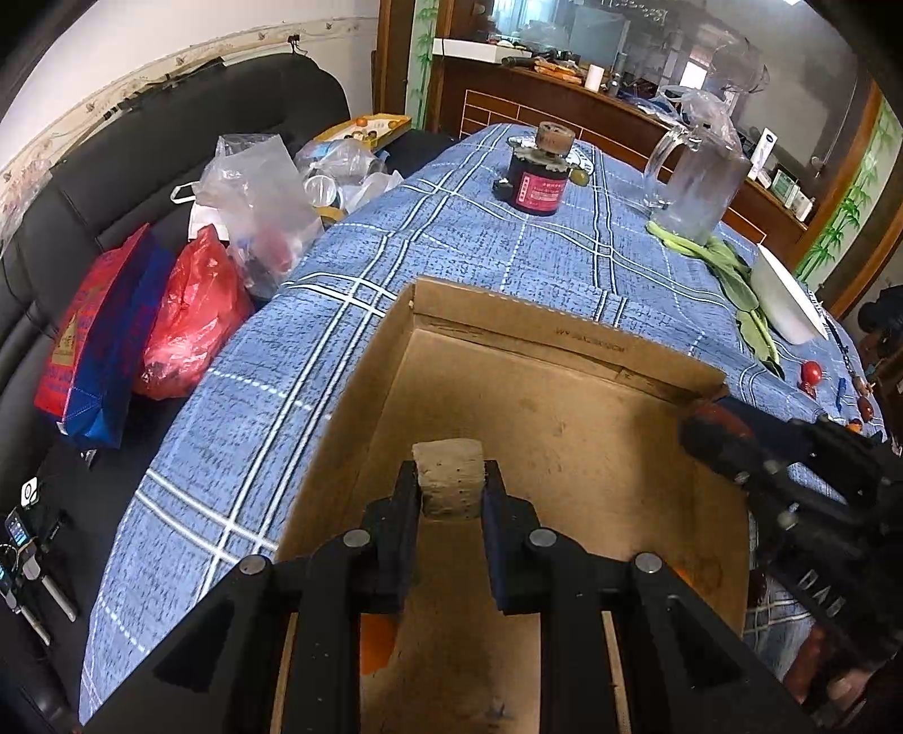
Suppose the dark jar and the orange at (376, 638) swapped spots. In the image, which side of the orange at (376, 638) would the dark jar then be on: left or right?
left
Which of the orange at (376, 638) or the dark jar could a straight wire from the camera reach using the shorter length?
the orange
Which direction, right or left, would the orange at (376, 638) need to go to end up on the other side of the dark jar as seen by the camera?
right
